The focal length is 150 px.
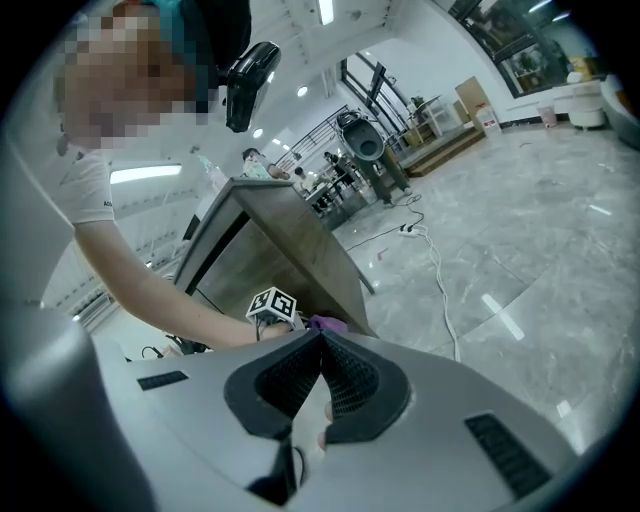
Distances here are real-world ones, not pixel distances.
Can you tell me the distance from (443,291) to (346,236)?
1549 mm

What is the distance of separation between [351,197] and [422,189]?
1418mm

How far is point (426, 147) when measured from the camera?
207.6 cm

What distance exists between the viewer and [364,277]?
823mm

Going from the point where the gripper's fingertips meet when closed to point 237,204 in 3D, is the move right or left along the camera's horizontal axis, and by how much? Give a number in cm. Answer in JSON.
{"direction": "left", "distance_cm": 17.1}

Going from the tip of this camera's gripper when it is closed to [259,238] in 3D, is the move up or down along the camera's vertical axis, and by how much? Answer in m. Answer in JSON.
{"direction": "up", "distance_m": 0.093}

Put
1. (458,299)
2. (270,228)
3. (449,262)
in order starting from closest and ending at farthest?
1. (270,228)
2. (458,299)
3. (449,262)

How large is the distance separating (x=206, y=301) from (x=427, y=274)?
96.2 cm

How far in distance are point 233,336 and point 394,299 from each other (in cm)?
70.7

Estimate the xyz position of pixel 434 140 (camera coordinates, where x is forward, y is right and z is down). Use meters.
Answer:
(2.073, 2.160, -2.235)

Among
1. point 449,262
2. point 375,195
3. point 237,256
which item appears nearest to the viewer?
point 237,256

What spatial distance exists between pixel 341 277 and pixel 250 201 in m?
0.355

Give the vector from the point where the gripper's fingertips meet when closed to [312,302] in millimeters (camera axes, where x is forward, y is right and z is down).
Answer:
(274, -17, 65)

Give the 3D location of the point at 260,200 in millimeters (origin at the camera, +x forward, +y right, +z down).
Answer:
(334, -146, -134)

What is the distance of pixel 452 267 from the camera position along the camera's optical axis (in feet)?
1.922

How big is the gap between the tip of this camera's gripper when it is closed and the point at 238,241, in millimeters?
304

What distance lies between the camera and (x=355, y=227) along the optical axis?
206.8cm

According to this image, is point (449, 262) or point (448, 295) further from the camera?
point (449, 262)

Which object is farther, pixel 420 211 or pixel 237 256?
pixel 420 211

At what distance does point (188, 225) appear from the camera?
3.495 meters

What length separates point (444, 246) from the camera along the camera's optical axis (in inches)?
27.96

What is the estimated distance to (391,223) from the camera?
139.7 cm

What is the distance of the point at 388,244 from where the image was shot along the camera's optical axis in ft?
3.741

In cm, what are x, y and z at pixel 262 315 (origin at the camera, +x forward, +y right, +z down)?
(28.6, -12.1, 12.0)

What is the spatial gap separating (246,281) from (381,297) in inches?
26.57

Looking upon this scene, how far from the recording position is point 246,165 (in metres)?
0.584
